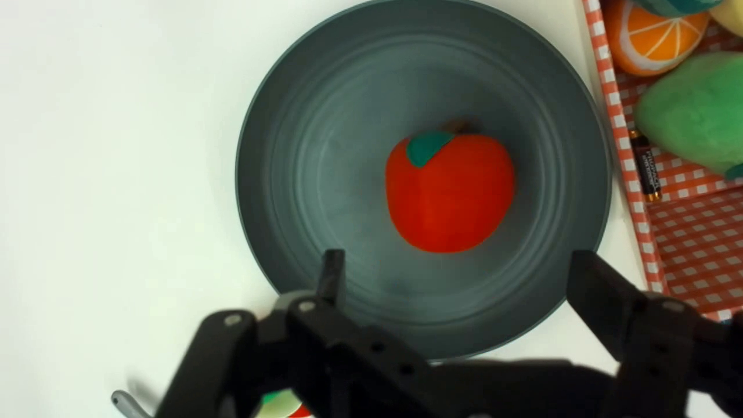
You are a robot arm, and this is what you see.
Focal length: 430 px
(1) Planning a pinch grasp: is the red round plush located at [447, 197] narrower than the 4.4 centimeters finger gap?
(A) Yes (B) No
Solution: B
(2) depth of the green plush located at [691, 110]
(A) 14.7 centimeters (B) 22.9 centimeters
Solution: B
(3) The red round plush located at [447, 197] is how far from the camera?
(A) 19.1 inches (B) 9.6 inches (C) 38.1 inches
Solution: B
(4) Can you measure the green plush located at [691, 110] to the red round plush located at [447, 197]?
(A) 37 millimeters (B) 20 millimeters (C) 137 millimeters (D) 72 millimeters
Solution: C
